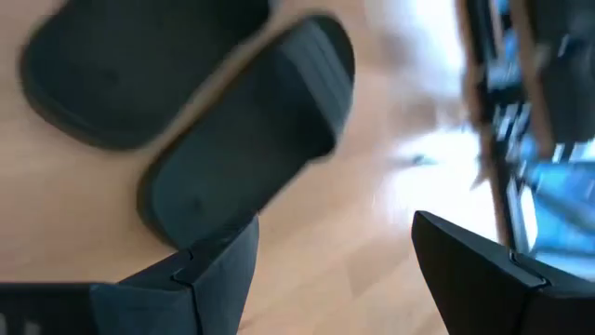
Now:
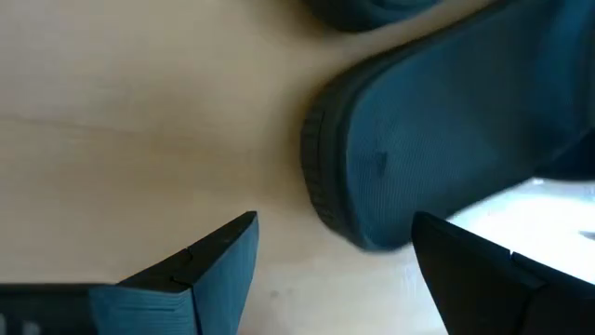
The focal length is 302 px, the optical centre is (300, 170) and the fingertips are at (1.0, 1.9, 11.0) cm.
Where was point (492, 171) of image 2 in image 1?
[278, 169]
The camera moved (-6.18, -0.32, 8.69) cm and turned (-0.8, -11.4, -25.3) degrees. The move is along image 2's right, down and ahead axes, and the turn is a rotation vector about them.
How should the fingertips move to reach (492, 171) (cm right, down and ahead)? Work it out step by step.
Same point in image 1: (278, 169)
Lens distortion: small
Corrected for the turn = (278, 169) rotated by (0.8, 11.4, 25.3) degrees = (340, 169)
Shift in x = 340 - 492 = -152 px
Pixels from centre = 340 - 300 = 40 px
Depth = (focal length × move right - pixels from centre × move ahead) / shift = (302 × (-6.18) - 40 × 8.69) / (-152) = (-1866.36 - 347.6) / (-152) = -2213.96 / (-152) = 14.6 cm
Right of the camera = (x - centre x) × depth / focal length = (492 - 300) × 14.6 / 302 = 9.3 cm
Down from the camera = (y - centre y) × depth / focal length = (171 - 170) × 14.6 / 302 = 0.0 cm
Offset = (right, down, depth) - fingertips = (9.3, 0.0, 14.6) - (1.0, 1.9, 11.0) = (8.3, -1.9, 3.6) cm
Between the fingers? no
